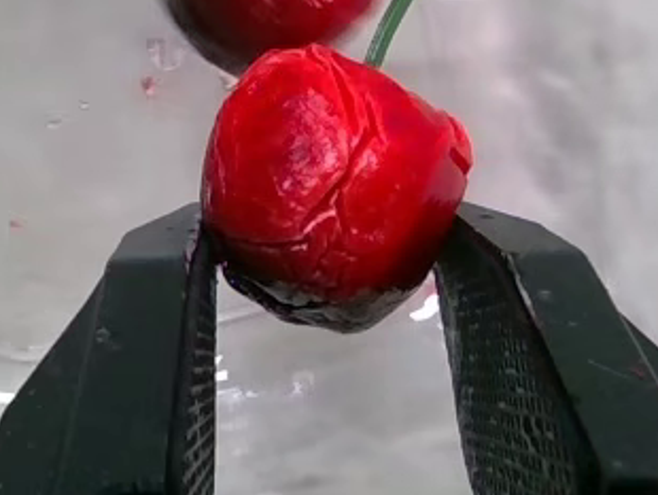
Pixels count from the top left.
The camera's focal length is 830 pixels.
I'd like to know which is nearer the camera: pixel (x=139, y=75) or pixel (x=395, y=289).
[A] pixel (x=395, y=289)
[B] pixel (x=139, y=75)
A
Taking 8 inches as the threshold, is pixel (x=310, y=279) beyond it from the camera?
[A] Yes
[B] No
B
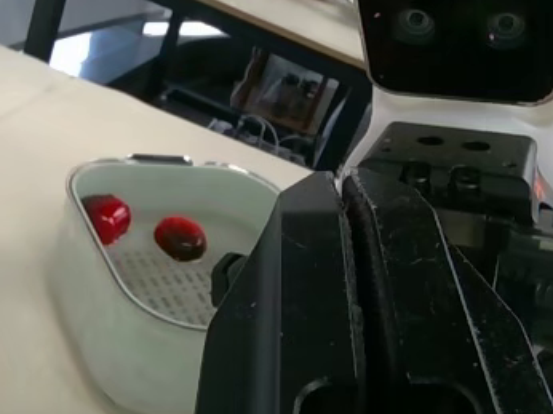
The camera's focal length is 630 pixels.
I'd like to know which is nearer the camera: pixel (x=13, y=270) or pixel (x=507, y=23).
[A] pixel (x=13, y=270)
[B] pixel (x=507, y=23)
B
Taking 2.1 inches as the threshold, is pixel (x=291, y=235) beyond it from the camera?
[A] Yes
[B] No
A
